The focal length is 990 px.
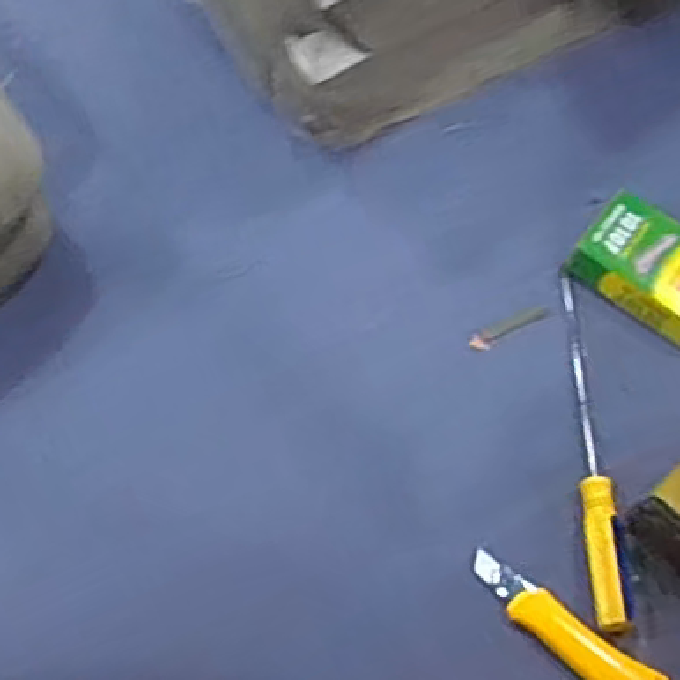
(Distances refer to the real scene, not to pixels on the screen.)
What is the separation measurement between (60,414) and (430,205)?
0.359 metres

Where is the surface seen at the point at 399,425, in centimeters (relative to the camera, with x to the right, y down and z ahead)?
(4.6, 6.7, 76.9)

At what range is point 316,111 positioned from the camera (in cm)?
89.2

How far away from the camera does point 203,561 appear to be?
2.337ft

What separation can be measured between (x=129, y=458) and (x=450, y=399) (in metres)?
0.255

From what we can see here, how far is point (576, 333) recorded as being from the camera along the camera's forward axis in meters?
0.809

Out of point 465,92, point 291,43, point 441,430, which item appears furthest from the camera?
point 465,92

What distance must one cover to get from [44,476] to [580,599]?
41.3cm

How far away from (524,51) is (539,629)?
55.2cm

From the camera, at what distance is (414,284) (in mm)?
835

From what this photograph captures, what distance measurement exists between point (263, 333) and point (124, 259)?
0.132 meters

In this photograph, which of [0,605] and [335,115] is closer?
[0,605]

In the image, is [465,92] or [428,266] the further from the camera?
[465,92]

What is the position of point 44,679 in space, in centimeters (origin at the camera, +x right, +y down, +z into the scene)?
(-20.5, 23.6, 67.3)

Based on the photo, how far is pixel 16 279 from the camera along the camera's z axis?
2.661 feet

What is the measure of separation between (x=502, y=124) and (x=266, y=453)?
386 millimetres

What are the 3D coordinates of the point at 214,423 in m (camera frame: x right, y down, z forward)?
(-0.097, 0.065, 0.760)

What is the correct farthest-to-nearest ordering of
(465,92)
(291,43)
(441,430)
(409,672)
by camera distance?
(465,92), (291,43), (441,430), (409,672)

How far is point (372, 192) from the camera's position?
87.2 centimetres

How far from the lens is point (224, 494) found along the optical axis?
0.735 metres

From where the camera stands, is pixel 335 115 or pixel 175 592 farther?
pixel 335 115

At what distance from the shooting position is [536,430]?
2.541 feet

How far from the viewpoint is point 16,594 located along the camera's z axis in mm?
705
